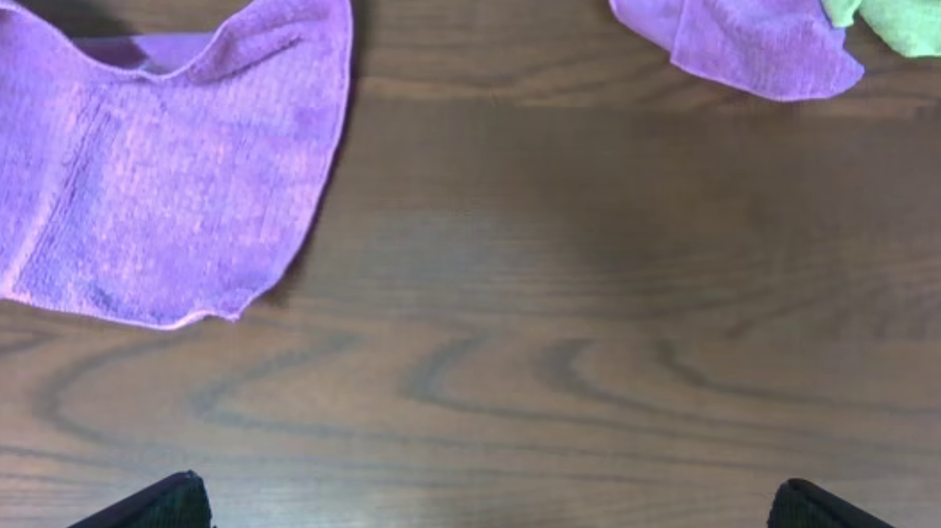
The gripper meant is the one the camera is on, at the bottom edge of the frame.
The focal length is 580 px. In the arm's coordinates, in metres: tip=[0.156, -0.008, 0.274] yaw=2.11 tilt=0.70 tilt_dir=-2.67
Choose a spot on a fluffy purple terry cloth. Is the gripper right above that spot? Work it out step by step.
Fluffy purple terry cloth: at (125, 154)
Going straight down, the gripper lands at: (459, 485)
Gap right in the image ≈ -0.238 m
Gap up in the image ≈ 0.222 m
Image right, in the arm's axes = (cos(yaw), sin(yaw)) = (cos(2.11), sin(2.11)) = (-0.513, 0.858)
Image up, in the arm's axes = (-sin(yaw), cos(yaw)) = (-0.858, -0.513)
Move = gap right * image right + gap up * image up = -0.238 * (-0.513, 0.858) + 0.222 * (-0.858, -0.513) = (-0.068, -0.318) m
Target = tip + move = (0.156, -0.008) + (-0.068, -0.318) = (0.088, -0.326) m
Distance to move = sqrt((-0.068)^2 + (-0.318)^2) = 0.325 m
Lined up (within 0.02 m)? 0.325 >= 0.02, so no
